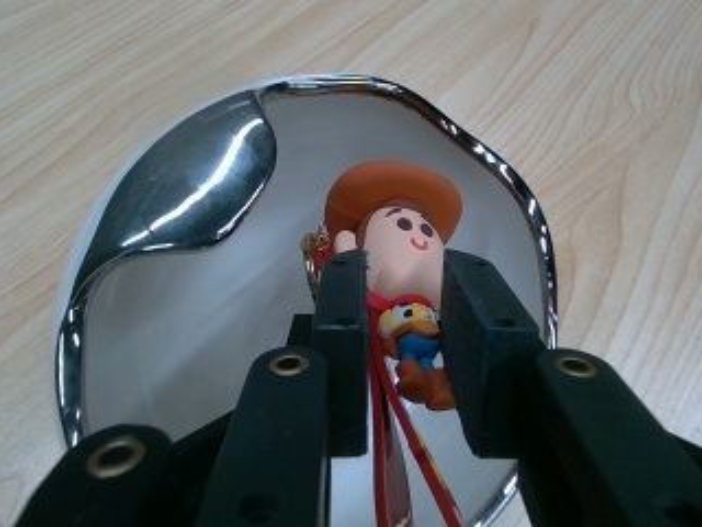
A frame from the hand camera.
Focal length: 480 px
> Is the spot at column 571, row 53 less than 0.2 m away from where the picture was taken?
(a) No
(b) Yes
(a)
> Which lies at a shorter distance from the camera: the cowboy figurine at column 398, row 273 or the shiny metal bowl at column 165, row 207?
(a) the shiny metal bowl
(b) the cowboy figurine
(a)
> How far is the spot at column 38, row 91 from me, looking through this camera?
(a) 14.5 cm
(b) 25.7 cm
(b)
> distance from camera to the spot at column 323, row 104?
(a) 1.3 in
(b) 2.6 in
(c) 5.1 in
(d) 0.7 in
(c)
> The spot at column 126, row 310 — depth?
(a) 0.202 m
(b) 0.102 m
(b)
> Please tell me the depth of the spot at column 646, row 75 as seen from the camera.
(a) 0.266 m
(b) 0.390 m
(a)
